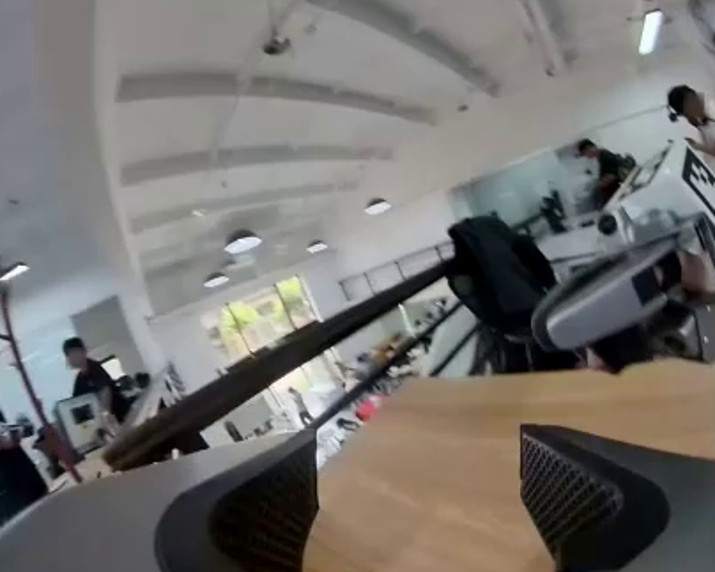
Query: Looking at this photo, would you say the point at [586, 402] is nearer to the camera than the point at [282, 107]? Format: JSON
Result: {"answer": true}
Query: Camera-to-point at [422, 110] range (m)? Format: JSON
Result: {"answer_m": 5.19}
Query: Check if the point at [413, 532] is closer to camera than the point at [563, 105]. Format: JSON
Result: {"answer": true}
